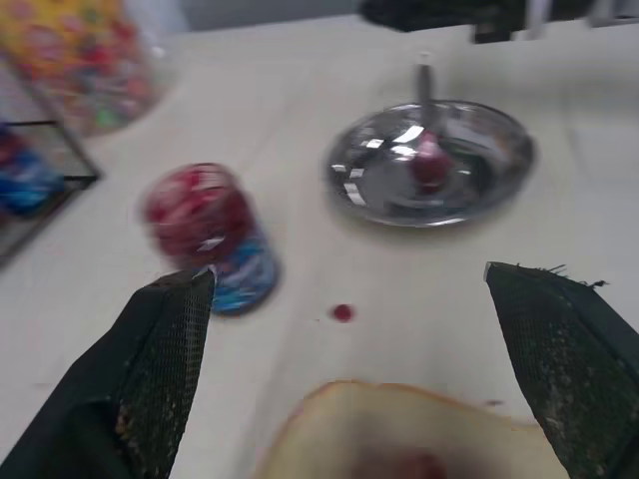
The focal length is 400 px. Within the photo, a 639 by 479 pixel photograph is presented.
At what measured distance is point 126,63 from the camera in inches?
18.17

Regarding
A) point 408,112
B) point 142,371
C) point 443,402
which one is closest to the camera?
point 142,371

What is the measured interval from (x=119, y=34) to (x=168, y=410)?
0.501 m

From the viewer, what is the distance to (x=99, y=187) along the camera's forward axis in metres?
0.412

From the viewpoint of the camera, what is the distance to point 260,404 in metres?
0.203

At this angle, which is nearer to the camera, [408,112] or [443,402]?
[443,402]

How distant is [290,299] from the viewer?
247mm

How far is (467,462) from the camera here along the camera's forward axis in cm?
15.3

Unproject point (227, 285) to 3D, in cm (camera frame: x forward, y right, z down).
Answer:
(22.5, -5.2, 2.5)

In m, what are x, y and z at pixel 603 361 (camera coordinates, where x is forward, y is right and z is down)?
(0.062, 0.046, 0.019)

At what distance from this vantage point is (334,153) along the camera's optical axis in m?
0.303

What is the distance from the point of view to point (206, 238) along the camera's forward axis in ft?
0.649

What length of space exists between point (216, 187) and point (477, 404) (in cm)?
16.9

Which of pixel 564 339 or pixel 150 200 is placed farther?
pixel 150 200

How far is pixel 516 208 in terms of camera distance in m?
0.253

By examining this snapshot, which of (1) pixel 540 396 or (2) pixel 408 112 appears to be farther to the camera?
(2) pixel 408 112

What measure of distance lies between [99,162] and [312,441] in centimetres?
42.1

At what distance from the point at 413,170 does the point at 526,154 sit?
77 millimetres

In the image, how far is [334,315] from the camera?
0.231 metres

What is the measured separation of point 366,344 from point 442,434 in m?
0.061

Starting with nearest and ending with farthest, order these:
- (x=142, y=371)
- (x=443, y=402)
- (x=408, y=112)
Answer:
(x=142, y=371), (x=443, y=402), (x=408, y=112)

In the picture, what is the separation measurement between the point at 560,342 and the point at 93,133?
54.1 centimetres

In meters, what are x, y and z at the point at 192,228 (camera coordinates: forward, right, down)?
(0.194, -0.062, -0.007)
